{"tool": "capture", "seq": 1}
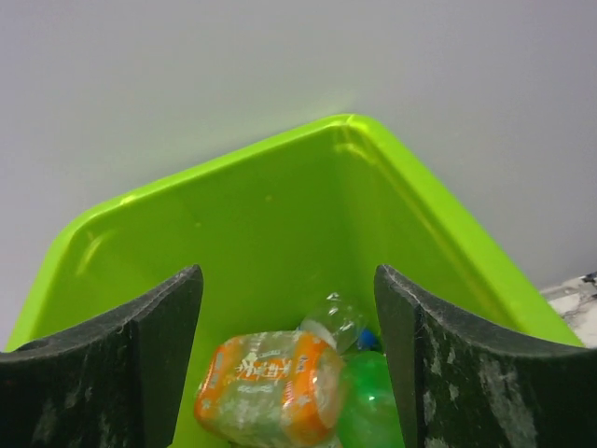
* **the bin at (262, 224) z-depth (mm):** 363
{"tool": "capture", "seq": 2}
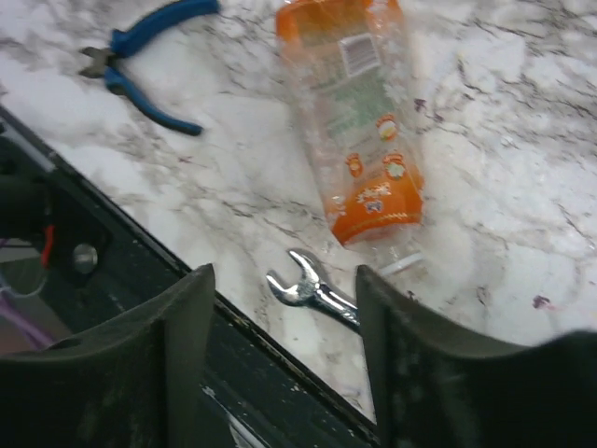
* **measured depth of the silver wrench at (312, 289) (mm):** 275
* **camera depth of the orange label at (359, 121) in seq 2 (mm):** 230
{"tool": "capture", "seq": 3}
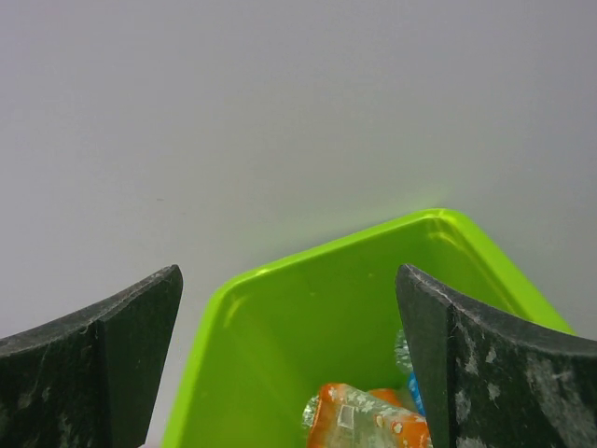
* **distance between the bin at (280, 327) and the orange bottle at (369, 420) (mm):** 145
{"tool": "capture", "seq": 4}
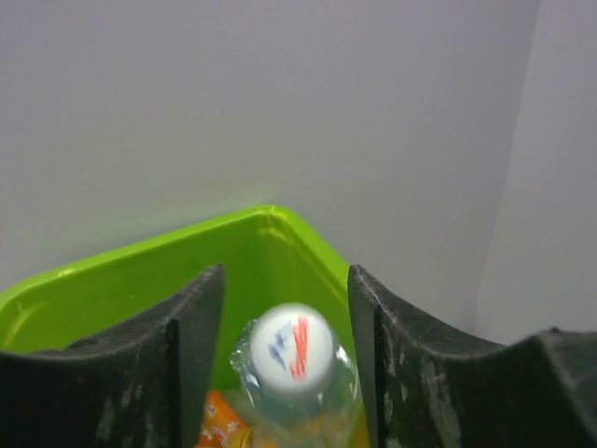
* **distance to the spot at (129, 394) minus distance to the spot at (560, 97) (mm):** -337
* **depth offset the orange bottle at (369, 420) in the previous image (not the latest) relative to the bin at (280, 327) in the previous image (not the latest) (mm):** -77
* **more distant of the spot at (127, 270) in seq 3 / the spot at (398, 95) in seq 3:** spot at (127, 270) in seq 3
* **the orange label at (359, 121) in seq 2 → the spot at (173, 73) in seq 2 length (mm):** 194
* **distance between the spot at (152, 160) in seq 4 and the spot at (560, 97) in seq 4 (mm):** 438
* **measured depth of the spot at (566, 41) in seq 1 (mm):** 310
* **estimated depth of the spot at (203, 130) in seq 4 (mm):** 354
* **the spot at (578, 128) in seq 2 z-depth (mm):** 222
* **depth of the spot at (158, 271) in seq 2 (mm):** 333
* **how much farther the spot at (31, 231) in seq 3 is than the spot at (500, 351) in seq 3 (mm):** 384
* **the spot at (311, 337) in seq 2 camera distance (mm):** 283
